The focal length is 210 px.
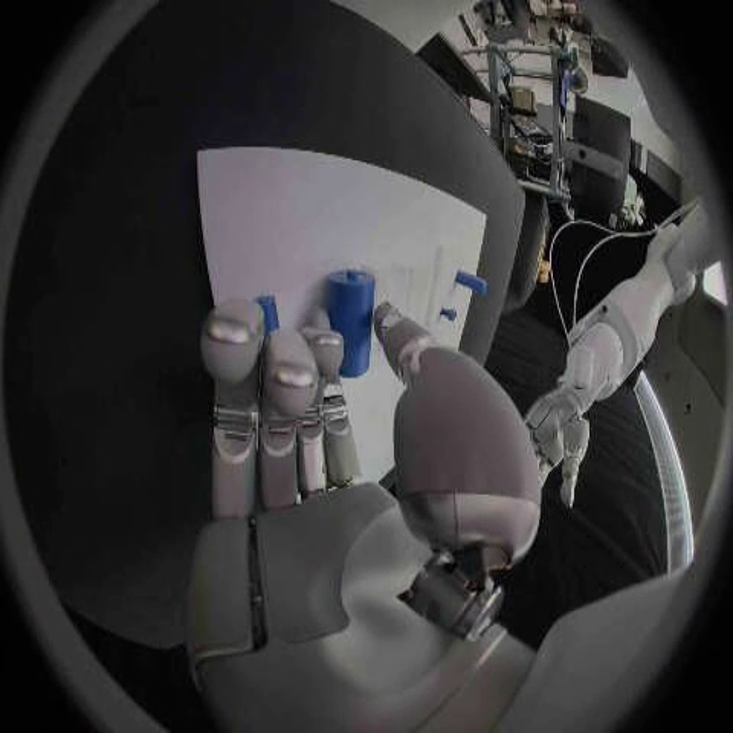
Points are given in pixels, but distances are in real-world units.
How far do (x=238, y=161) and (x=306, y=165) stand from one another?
4.0 cm

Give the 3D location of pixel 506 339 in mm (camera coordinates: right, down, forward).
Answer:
(1414, -199, 1702)

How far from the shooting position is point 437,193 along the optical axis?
17.7 cm

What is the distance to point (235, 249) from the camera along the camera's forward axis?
0.310 ft

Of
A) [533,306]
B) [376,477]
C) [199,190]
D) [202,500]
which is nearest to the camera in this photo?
[199,190]

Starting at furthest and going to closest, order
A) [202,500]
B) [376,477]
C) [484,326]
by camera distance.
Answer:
[484,326], [376,477], [202,500]

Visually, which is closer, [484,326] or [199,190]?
[199,190]

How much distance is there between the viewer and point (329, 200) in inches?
4.62

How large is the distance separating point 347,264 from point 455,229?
169 millimetres

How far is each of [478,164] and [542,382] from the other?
1.835 metres

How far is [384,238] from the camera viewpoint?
0.158 meters

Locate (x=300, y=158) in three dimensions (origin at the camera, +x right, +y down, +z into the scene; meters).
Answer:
(-0.036, -0.098, 0.094)

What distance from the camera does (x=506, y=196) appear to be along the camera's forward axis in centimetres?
31.1

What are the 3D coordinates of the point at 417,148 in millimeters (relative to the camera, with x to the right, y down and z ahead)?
(52, -160, 144)

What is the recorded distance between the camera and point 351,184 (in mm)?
122

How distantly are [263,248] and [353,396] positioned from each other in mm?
140

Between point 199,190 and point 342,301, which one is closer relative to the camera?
point 199,190

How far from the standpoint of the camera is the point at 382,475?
354mm

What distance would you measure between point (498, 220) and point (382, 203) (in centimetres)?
34.2

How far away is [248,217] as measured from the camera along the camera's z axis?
3.61 inches

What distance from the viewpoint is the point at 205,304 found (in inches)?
3.80

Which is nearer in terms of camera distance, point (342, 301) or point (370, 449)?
point (342, 301)

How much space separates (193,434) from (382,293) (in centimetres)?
18.1
